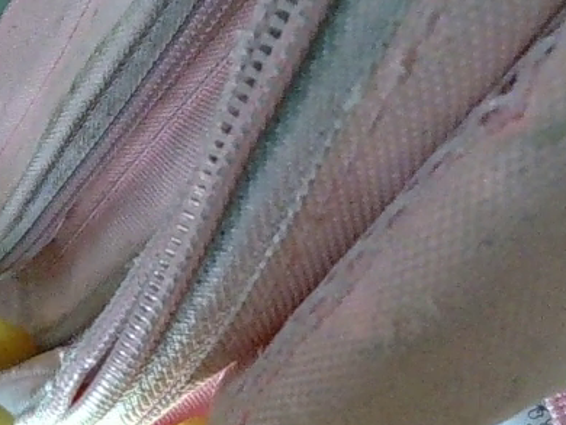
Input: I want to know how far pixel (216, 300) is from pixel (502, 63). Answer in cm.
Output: Roughly 4.5 centimeters
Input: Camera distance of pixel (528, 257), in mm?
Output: Roughly 64 millimeters
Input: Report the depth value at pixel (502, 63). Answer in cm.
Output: Roughly 6.5 centimeters
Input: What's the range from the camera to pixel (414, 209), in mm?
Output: Roughly 66 millimeters
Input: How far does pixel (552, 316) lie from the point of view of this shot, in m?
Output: Roughly 0.069 meters
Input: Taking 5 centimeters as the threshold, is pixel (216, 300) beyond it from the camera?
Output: Yes
